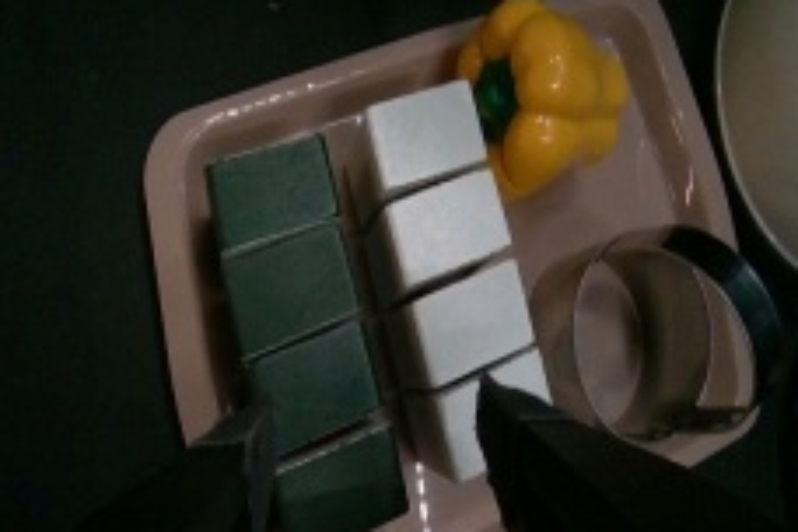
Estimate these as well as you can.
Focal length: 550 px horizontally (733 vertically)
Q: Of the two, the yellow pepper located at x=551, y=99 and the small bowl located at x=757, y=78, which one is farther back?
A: small bowl
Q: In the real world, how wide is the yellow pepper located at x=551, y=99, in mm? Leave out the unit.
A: 43
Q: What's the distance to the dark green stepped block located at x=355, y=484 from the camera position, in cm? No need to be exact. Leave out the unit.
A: 15
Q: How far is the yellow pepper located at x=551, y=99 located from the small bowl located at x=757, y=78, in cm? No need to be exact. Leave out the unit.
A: 10
